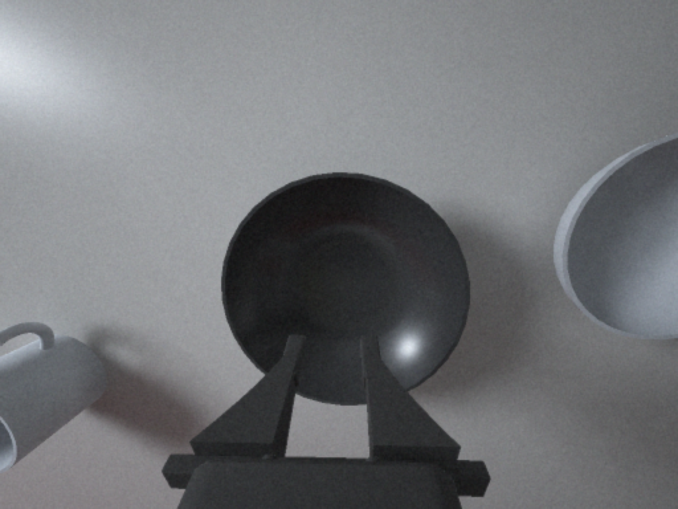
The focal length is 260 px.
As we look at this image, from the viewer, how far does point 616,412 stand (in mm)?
239

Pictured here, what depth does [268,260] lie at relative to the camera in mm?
216

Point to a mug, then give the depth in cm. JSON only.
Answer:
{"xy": [43, 389], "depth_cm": 23.2}

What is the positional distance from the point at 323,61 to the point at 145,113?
151mm

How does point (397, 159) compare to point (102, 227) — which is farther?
point (102, 227)

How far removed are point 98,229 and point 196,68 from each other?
6.72 inches

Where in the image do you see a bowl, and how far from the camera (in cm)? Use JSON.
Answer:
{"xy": [346, 282], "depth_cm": 22.8}

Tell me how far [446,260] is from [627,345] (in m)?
0.188

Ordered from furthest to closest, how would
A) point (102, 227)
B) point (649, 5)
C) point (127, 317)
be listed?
point (127, 317) → point (102, 227) → point (649, 5)

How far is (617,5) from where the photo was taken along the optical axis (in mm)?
169

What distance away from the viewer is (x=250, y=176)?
0.217m

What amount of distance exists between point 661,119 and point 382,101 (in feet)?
0.637

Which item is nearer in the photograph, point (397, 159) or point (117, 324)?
point (397, 159)

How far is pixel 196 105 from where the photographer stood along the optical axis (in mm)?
208

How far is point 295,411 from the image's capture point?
0.892ft

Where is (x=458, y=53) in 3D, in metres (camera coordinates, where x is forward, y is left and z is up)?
(0.183, -0.084, 0.141)

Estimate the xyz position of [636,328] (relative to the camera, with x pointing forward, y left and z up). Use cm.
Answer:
(18.4, -20.9, -5.2)

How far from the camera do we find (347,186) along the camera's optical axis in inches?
7.05

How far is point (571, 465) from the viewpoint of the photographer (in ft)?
0.843
